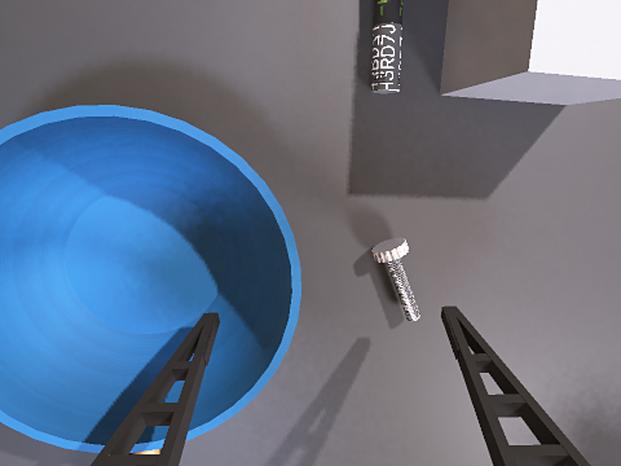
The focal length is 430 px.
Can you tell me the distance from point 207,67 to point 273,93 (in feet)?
0.082

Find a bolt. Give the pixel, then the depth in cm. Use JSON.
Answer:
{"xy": [392, 255], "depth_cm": 16.6}

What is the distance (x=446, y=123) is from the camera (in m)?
0.173

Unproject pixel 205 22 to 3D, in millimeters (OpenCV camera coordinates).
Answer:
(-37, -75, 154)

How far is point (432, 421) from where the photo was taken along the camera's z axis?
0.200 meters

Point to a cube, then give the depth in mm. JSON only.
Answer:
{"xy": [576, 48], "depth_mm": 116}

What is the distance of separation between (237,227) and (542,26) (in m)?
0.113

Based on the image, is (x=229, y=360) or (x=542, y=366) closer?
(x=229, y=360)

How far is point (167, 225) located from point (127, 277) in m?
0.025

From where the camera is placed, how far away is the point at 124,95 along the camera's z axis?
0.510 ft

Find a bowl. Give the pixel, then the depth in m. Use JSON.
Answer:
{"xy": [102, 272], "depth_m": 0.162}

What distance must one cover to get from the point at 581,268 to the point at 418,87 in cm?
11.3

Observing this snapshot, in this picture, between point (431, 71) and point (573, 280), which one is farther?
point (573, 280)

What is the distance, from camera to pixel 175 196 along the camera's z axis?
0.526ft

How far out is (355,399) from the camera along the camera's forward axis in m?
0.192

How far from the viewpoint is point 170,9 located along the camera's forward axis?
0.498 ft

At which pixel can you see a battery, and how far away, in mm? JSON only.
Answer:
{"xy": [387, 45], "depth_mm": 154}

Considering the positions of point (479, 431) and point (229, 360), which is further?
point (479, 431)

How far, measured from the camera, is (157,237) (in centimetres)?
16.3

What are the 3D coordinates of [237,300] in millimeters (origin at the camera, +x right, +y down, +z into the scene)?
(-28, 26, 165)

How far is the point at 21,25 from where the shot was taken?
14.7cm
